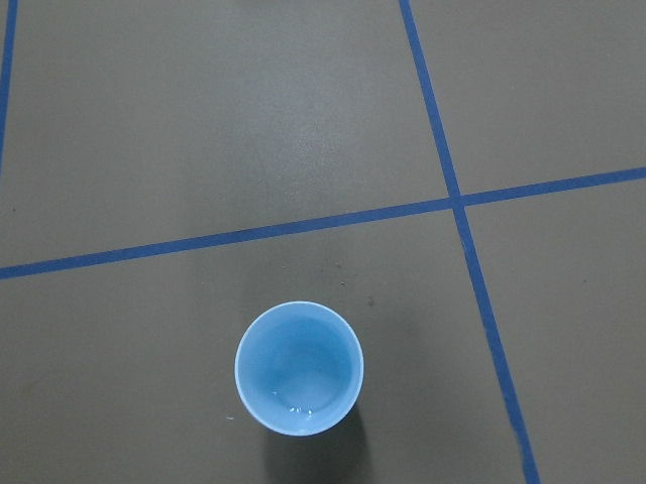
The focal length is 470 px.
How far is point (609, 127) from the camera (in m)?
0.410
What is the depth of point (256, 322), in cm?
28.2
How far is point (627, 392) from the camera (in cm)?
34.2
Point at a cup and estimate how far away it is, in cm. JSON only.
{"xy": [299, 357], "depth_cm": 34.7}
